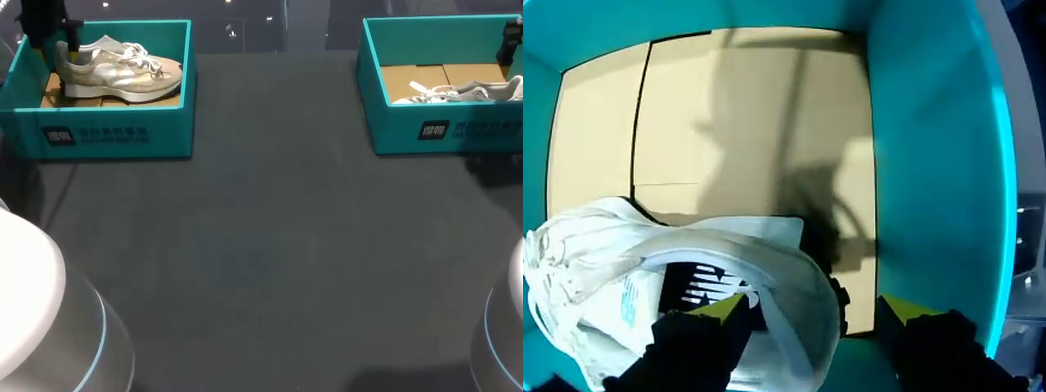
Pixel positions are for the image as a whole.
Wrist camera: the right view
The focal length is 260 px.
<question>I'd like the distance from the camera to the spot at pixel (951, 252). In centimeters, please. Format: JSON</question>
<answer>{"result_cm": 10.1}</answer>
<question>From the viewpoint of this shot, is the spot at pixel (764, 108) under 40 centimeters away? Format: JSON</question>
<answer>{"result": true}</answer>
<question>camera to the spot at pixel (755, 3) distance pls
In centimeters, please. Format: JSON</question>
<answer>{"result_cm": 16.4}</answer>
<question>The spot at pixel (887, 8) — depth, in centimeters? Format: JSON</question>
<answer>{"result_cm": 14.8}</answer>
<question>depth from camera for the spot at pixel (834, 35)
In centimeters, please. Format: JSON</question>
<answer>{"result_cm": 20.2}</answer>
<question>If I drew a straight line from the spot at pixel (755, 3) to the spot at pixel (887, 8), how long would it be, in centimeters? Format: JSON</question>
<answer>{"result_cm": 10.5}</answer>
